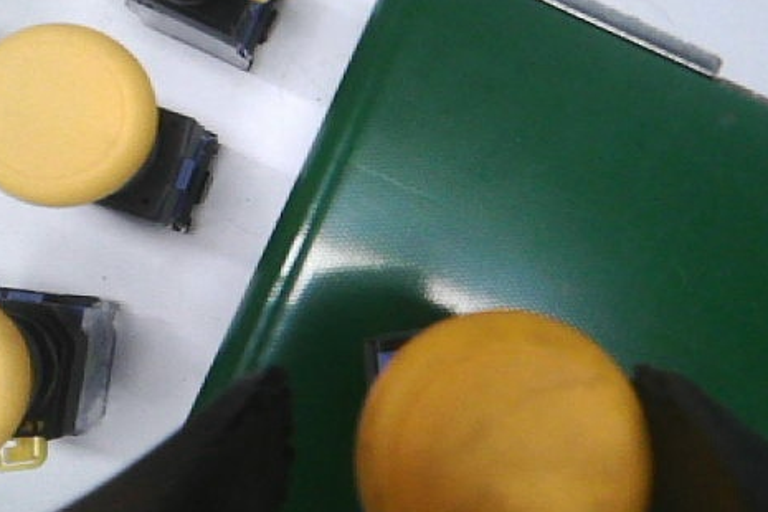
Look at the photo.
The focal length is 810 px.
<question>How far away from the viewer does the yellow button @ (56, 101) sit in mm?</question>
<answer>169</answer>
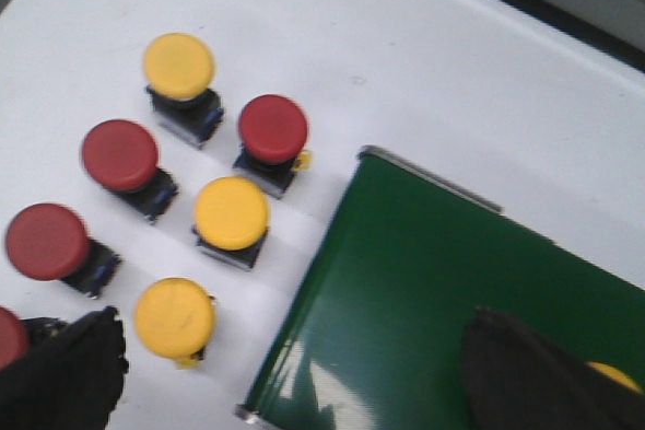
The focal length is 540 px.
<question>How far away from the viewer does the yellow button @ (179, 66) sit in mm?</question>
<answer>290</answer>
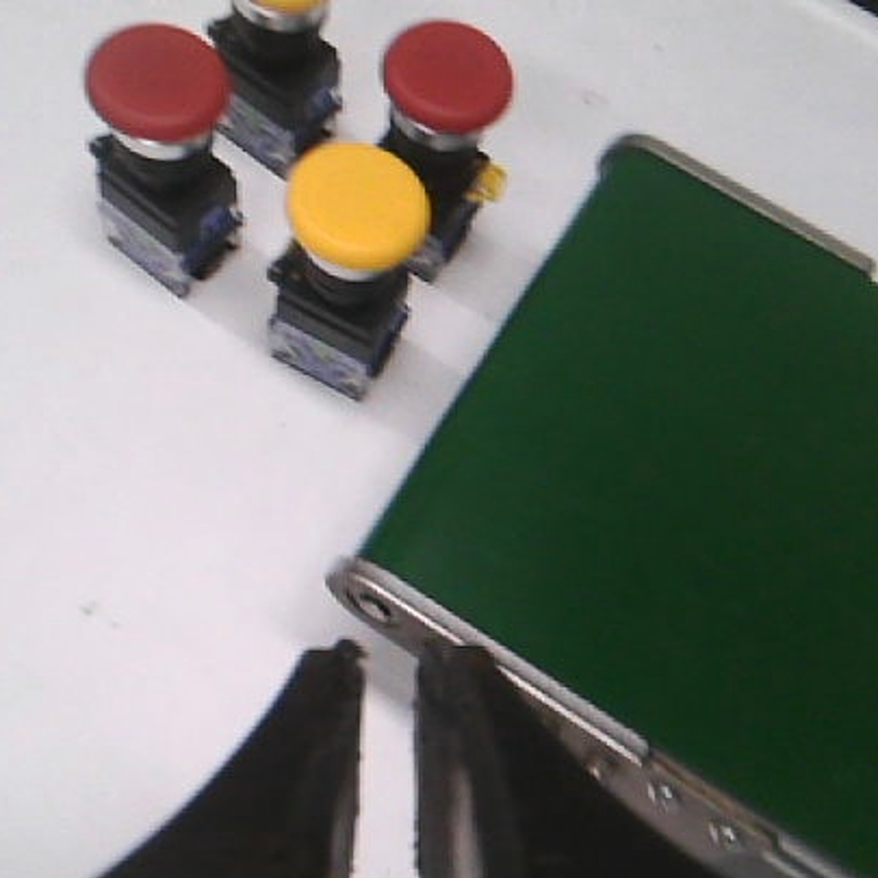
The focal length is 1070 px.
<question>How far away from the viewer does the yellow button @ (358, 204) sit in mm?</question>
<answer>282</answer>
